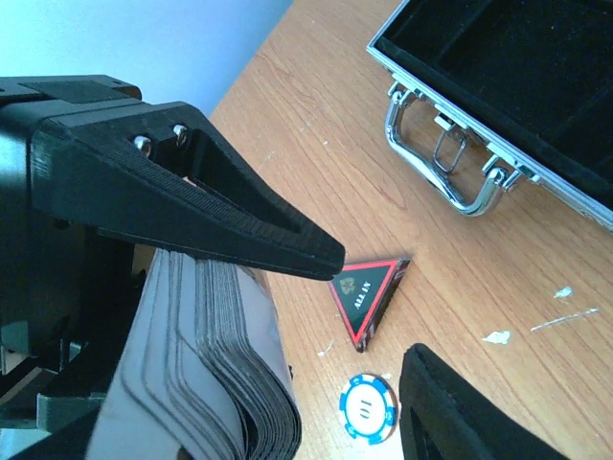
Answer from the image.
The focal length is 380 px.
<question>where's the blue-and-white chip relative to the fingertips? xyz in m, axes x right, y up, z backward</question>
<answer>(0.037, -0.077, -0.134)</answer>
